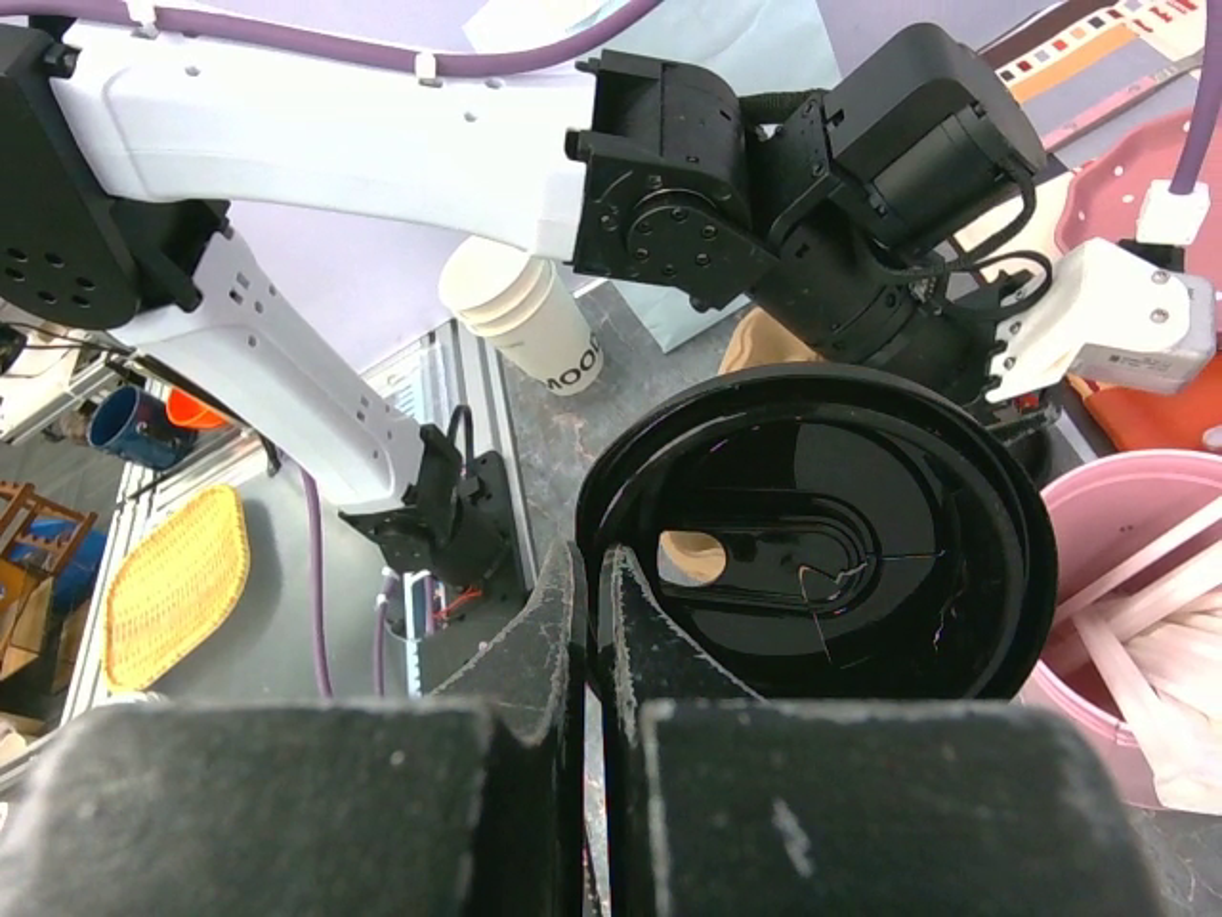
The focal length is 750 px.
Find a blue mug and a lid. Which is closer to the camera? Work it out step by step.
Blue mug: at (128, 428), depth ≈ 90.0 cm
Lid: at (881, 530), depth ≈ 15.2 cm
Comparison: 15.2 < 90.0
Closer: lid
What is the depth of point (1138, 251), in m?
0.283
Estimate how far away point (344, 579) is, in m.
0.694
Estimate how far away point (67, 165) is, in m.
0.260
